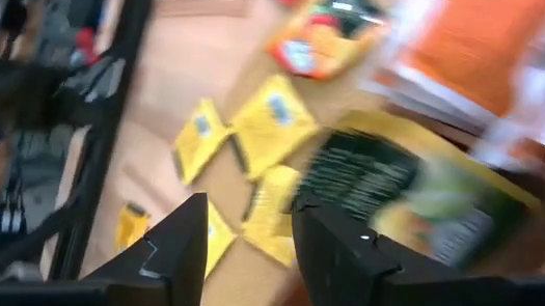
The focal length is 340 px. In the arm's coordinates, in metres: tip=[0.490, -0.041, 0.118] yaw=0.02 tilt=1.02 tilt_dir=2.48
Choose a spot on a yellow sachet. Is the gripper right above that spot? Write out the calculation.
Yellow sachet: at (274, 123)
Going straight down, the gripper lands at: (354, 214)
Gap right in the picture: about -0.093 m
Gap up in the picture: about 0.073 m
Picture right, in the arm's axes = (cos(yaw), sin(yaw)) = (cos(0.02), sin(0.02)) = (1.000, 0.020)
Picture up, in the arm's axes = (-sin(yaw), cos(yaw)) = (-0.020, 1.000)
Move = gap right * picture right + gap up * picture up = -0.093 * (1.000, 0.020) + 0.073 * (-0.020, 1.000) = (-0.094, 0.071) m
Goal = tip + move = (0.490, -0.041) + (-0.094, 0.071) = (0.396, 0.030) m
Length of the move = sqrt((-0.094)^2 + 0.071^2) = 0.118 m
Lined up (within 0.02 m)? 0.118 >= 0.02, so no
